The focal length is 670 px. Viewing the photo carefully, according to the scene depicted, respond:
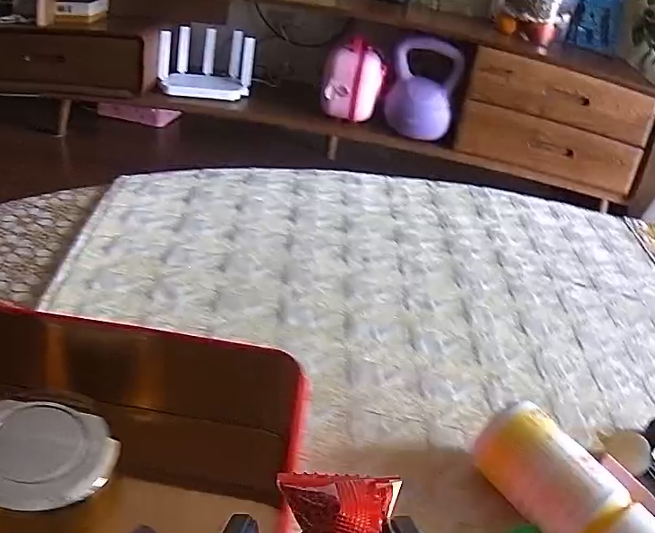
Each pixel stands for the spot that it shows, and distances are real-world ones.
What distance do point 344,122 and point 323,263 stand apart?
1303mm

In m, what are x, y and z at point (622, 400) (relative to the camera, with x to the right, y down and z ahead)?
(0.198, 0.084, 0.412)

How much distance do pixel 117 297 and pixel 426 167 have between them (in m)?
1.489

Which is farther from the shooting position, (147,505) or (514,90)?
(514,90)

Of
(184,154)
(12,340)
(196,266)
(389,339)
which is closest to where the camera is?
(12,340)

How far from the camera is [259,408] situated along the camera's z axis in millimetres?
317

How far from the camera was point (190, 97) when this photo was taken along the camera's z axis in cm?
177.2

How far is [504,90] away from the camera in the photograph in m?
1.608

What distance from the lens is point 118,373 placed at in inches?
12.35

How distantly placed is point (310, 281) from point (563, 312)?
0.644 feet

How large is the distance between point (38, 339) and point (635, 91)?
1.623 m

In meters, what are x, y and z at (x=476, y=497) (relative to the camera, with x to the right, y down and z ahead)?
(0.077, 0.116, 0.321)

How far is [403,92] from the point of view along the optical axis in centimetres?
167.7

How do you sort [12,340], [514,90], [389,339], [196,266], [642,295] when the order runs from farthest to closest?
[514,90], [642,295], [196,266], [389,339], [12,340]

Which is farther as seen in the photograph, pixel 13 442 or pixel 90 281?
pixel 90 281

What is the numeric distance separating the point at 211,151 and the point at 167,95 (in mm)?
205

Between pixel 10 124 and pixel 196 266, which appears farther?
pixel 10 124

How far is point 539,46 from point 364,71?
46.6 cm

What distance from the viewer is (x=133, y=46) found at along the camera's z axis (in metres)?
1.663

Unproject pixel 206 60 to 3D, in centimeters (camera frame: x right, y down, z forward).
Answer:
(-33.6, -58.9, 182.0)

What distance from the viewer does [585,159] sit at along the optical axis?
1.653 metres

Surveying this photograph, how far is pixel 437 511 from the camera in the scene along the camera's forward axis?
0.311 metres

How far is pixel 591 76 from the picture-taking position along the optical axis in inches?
61.17
